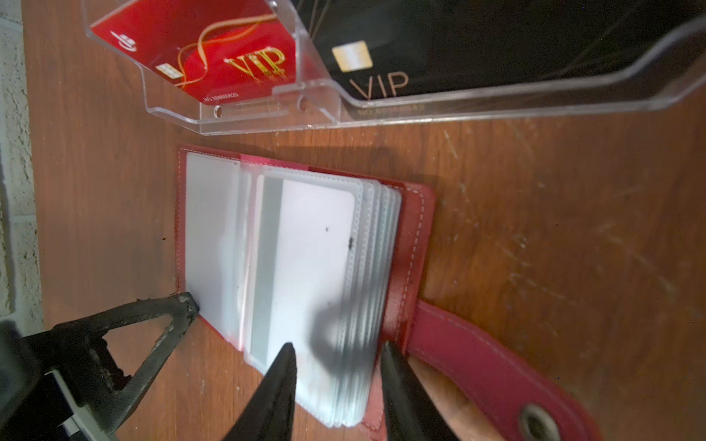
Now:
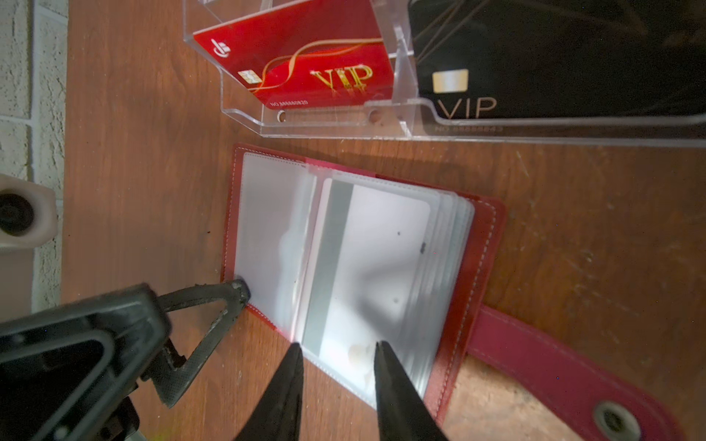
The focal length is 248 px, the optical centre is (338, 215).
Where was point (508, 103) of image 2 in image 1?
[421, 77]
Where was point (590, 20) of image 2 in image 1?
out of view
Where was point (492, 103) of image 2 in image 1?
[404, 78]
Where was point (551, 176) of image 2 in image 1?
[480, 156]
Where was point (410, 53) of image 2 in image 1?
[304, 28]
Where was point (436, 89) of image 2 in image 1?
[342, 68]
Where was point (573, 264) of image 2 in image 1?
[506, 251]
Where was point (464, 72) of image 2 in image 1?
[362, 44]
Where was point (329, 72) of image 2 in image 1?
[242, 58]
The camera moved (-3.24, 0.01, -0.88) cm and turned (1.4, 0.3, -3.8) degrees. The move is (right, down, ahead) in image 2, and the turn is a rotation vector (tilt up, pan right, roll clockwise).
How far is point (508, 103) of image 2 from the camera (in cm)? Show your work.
In image 1: (421, 77)
Lens distortion: small, but non-square pixels can throw off triangulation
Depth by eye ~ 8.9 cm
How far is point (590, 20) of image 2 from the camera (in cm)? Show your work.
In image 1: out of view, so can't triangulate
Depth by eye ~ 6.1 cm
